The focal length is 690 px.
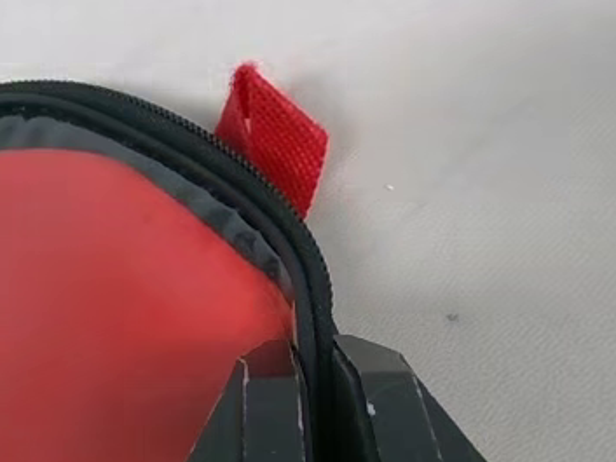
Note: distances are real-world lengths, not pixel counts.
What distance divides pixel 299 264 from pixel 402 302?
0.028 m

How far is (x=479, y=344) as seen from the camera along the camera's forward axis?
120 mm

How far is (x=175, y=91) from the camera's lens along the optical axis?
0.513 ft

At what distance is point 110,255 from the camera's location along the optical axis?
118 mm

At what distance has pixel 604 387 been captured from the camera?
113mm

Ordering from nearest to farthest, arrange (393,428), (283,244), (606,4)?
1. (393,428)
2. (283,244)
3. (606,4)

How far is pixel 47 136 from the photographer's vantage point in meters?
0.135

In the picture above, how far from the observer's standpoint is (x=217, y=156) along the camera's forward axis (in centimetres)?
11.9

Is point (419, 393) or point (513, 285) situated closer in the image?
point (419, 393)

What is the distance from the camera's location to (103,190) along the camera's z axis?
0.125m

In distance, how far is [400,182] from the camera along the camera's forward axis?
13.7 centimetres

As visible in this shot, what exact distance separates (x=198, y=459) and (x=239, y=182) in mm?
57

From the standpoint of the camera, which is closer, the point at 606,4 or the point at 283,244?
the point at 283,244

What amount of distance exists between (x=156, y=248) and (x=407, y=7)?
0.265 feet

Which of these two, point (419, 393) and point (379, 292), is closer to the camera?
point (419, 393)

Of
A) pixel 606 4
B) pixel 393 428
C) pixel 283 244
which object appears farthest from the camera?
pixel 606 4

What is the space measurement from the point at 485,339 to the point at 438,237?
0.021 meters

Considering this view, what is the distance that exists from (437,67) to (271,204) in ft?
0.185

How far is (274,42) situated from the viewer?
0.158 metres

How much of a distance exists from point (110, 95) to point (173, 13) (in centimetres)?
4.6

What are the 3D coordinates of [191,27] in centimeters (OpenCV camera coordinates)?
(-2.8, -4.8, 16.6)

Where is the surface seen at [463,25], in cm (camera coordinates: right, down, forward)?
(3.2, -4.3, 15.2)

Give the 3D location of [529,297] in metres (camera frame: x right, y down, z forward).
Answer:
(0.038, 0.012, 0.122)
